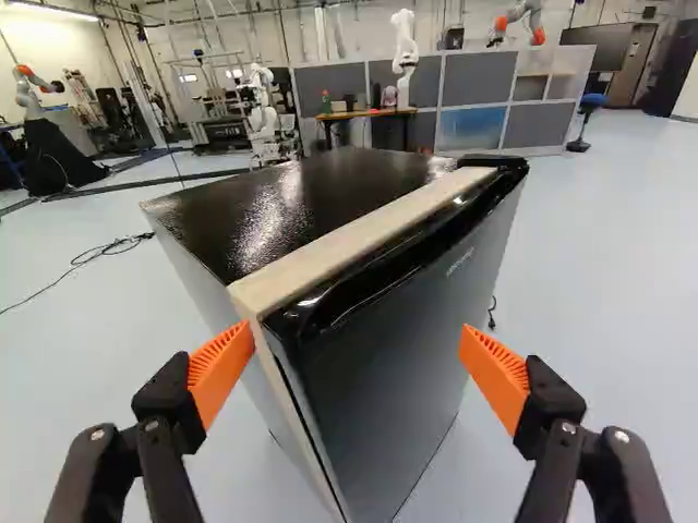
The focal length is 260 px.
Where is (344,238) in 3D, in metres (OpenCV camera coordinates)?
(-0.017, -0.036, 0.259)

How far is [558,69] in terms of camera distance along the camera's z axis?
9.634 ft

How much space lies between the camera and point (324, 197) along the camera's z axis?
35.5cm

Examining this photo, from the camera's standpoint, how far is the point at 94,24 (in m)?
4.64

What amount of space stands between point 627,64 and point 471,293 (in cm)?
977.1

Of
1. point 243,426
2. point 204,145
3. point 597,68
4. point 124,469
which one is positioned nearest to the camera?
point 124,469

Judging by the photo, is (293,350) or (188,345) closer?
(293,350)

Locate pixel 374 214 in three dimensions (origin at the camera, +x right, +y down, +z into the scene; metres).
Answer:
(0.016, -0.070, 0.301)

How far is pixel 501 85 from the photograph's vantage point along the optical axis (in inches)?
119.29

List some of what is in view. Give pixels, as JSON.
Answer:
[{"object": "ceiling strip", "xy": [47, 7]}]

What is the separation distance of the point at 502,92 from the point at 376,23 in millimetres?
5129

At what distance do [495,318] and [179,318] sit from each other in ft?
5.18

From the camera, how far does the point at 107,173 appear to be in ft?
13.89

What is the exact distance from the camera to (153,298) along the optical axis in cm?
148.8

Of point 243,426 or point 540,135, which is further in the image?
point 540,135

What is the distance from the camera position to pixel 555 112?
126.22 inches

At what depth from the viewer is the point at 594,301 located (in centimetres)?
127.0

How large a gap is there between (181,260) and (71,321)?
67.47 inches
